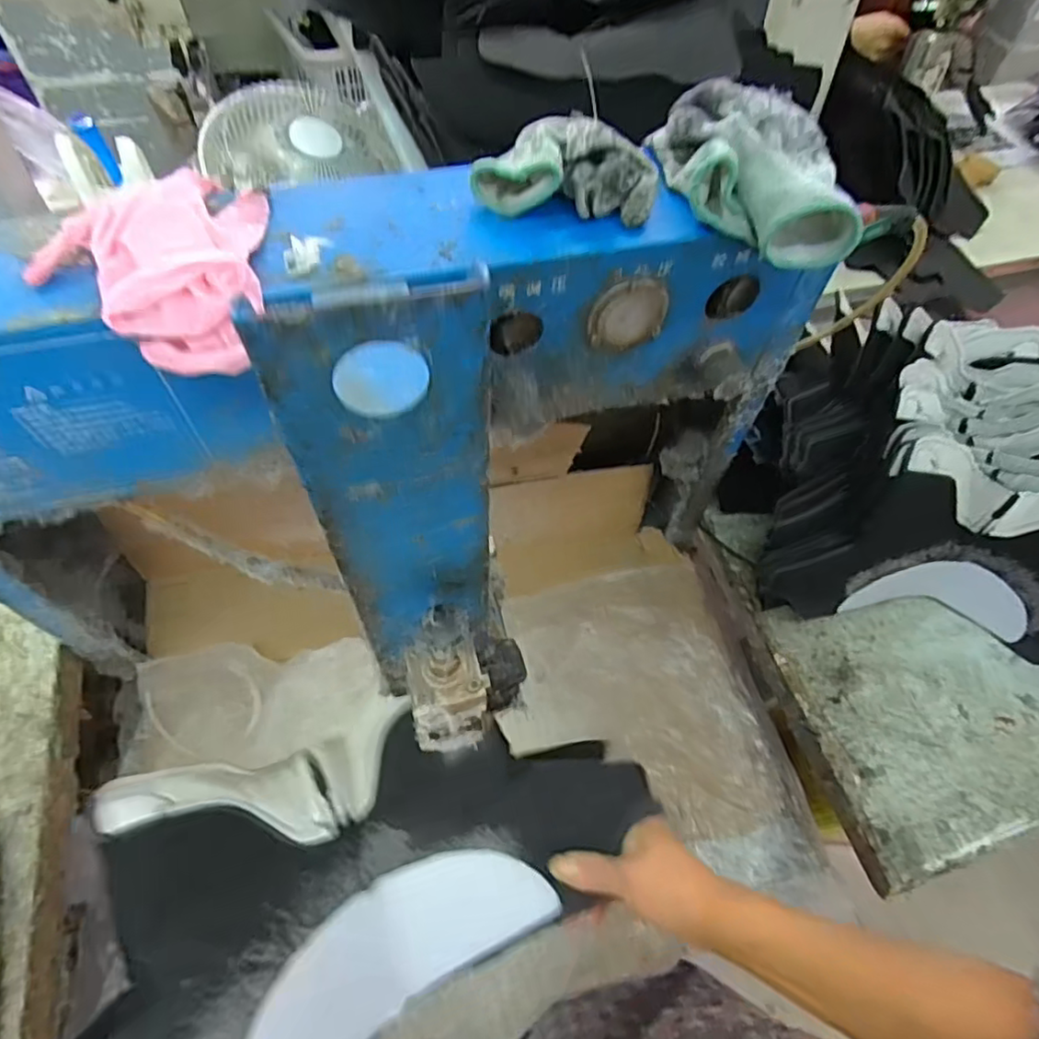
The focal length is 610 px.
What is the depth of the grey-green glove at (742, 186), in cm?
40.4
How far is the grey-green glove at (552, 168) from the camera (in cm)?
38.3
